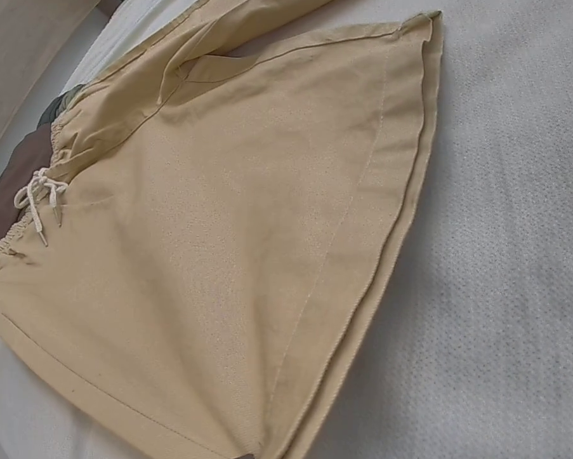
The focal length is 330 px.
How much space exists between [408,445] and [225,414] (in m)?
0.071

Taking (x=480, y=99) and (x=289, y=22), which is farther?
(x=289, y=22)

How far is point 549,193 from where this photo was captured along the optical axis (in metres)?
0.102

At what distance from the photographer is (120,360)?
0.531 ft

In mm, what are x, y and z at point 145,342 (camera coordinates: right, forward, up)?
(-77, 162, -60)

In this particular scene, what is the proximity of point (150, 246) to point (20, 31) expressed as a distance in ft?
4.097

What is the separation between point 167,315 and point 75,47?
53.75 inches

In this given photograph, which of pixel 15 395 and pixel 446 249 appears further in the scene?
pixel 15 395

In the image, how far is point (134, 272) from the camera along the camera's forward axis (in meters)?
0.191

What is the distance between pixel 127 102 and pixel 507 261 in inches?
12.49

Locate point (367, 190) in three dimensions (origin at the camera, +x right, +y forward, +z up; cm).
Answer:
(3.2, 13.1, 1.6)

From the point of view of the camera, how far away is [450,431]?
8.5 centimetres

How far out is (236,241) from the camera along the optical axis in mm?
160

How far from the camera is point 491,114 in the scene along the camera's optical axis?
0.128m

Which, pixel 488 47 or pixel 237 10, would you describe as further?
pixel 237 10

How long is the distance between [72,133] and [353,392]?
36.2cm

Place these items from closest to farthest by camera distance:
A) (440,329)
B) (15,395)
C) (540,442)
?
(540,442), (440,329), (15,395)

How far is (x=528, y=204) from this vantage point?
0.105 metres

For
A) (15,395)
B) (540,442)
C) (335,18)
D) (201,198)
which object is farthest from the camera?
(15,395)

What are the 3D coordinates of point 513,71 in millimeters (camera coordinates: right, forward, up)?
(103, 130, 75)

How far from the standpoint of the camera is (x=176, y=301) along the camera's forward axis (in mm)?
161

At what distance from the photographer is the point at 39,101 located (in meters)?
0.920

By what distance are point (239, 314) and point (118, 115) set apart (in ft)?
0.836
